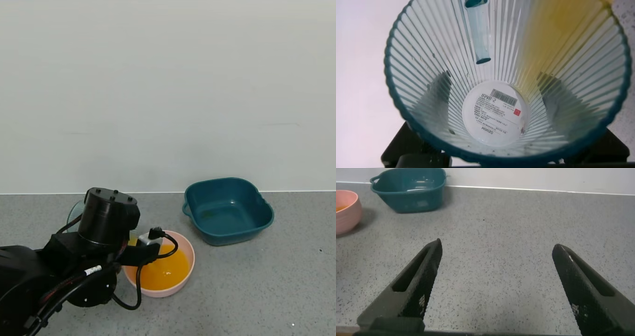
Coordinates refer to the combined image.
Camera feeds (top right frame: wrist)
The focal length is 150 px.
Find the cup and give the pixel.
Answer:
(495,112)

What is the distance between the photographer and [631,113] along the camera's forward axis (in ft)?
0.752

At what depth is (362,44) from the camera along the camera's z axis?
10.65 inches

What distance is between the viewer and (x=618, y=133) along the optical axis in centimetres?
28.1
